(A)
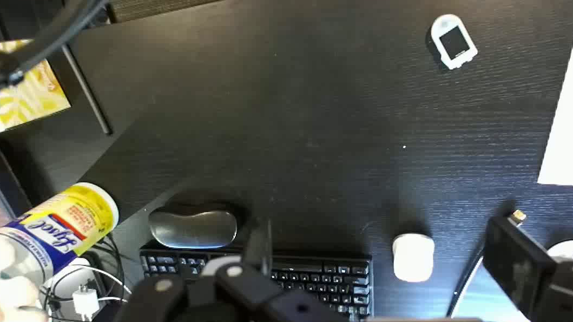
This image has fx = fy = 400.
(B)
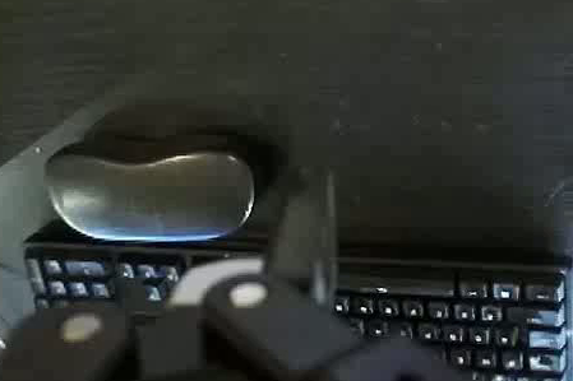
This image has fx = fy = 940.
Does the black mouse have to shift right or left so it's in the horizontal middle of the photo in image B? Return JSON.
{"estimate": "right"}
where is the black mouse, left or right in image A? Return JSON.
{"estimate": "left"}
